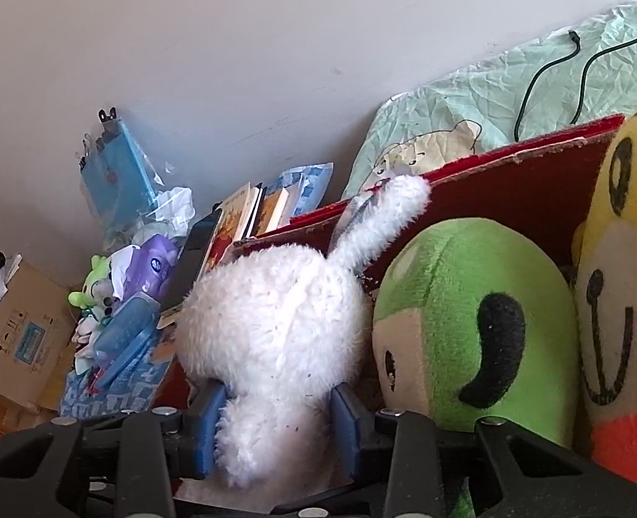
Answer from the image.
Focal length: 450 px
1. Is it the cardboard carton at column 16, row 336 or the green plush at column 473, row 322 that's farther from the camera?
the cardboard carton
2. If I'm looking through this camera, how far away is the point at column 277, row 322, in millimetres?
about 129 millimetres
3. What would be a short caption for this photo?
Robot gripper around a fluffy white plush
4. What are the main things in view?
Plush toys, a red box, books, a cardboard box, a black cable, a light green sheet, a blue bag and a gripper
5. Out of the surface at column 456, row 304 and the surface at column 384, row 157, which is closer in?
the surface at column 456, row 304
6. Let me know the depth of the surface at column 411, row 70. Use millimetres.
about 587 millimetres
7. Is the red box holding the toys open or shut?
Open
